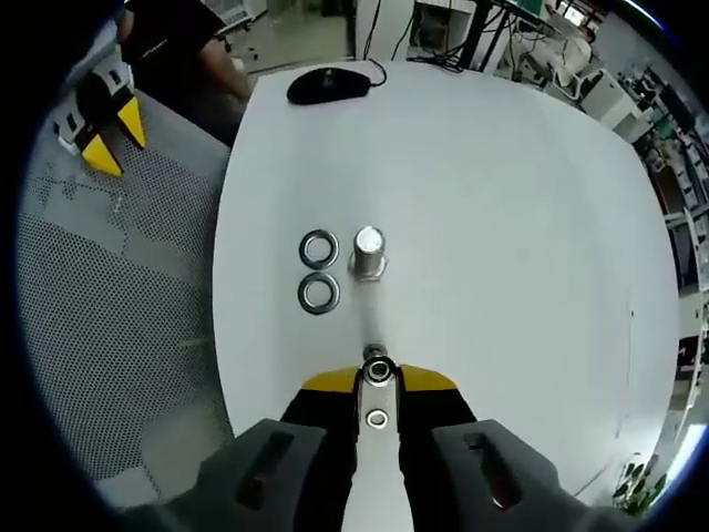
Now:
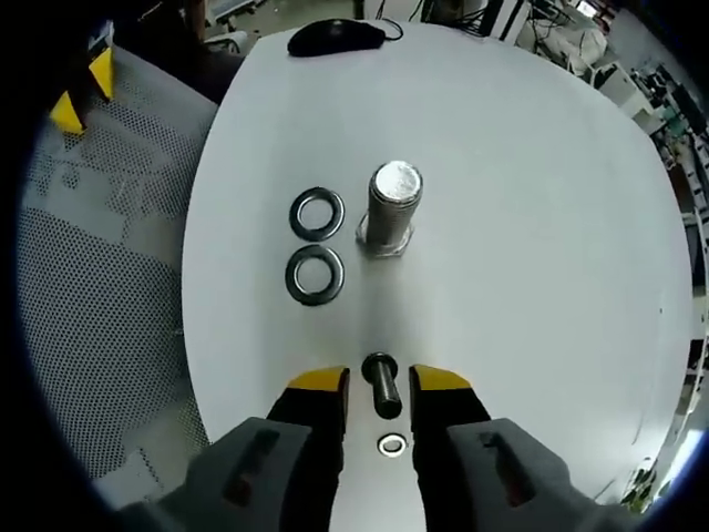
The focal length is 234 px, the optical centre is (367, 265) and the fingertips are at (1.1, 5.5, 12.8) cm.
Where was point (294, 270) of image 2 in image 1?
[304, 290]
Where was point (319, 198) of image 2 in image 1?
[320, 238]
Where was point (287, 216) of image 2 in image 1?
[297, 251]
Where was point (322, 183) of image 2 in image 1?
[322, 225]
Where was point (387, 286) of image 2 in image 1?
[372, 301]
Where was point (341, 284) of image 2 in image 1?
[338, 299]
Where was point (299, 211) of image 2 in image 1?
[306, 247]
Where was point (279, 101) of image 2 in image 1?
[283, 152]
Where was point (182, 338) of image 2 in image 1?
[212, 345]
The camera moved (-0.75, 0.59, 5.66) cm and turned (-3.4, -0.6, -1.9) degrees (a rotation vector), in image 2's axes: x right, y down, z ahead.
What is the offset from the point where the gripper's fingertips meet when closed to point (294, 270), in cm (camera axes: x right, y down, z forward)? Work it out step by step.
In image 1: (304, 290)
Lens distortion: small
With the camera's turn undone = (304, 290) rotated by (3.4, 0.6, 1.9) degrees = (306, 274)
Parallax in x = 306 - 294 = 12 px
Pixels from centre = 306 - 367 = -61 px
Depth = (focal length * move right - pixels from centre * move ahead) / parallax = (234 * (-0.75) - (-61) * 5.66) / 12 = (-175.5 - (-345.26)) / 12 = 169.76 / 12 = 14.1 cm
Right of the camera ≈ -4.6 cm
Down from the camera ≈ 0.3 cm
From the fingertips = (right, down, depth) - fingertips = (-4.6, 0.3, 14.1) - (1.1, 5.5, 12.8) = (-5.7, -5.2, 1.3) cm
Would the fingertips close on that exact spot? no
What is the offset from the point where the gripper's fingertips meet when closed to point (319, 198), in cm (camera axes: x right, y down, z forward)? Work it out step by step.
In image 1: (320, 238)
Lens distortion: too large to triangulate
Depth by eye ≈ 14.6 cm
Right of the camera ≈ -3.2 cm
Down from the camera ≈ -4.4 cm
From the fingertips = (right, down, depth) - fingertips = (-3.2, -4.4, 14.6) - (1.1, 5.5, 12.8) = (-4.3, -9.9, 1.8) cm
Would the fingertips close on that exact spot? no
